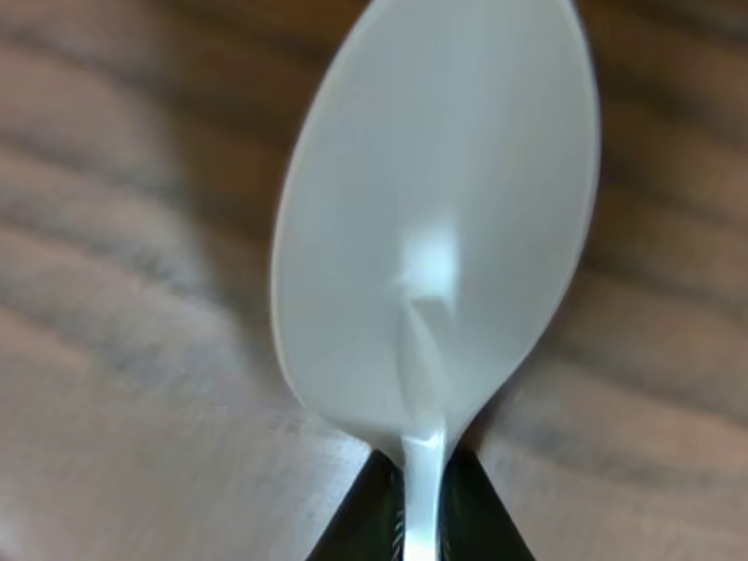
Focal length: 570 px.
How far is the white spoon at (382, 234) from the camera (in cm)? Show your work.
Physical size ≈ 3.9 cm
Edge pixels: (283, 192), (555, 309)
Apparent size = √((555 − 283)² + (309 − 192)²) = 296 px
Depth = focal length × physical size / apparent size = 570 × 3.9 / 296 = 7.5 cm
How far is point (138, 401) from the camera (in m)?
0.09
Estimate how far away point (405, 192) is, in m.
0.07
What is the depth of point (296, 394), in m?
0.09
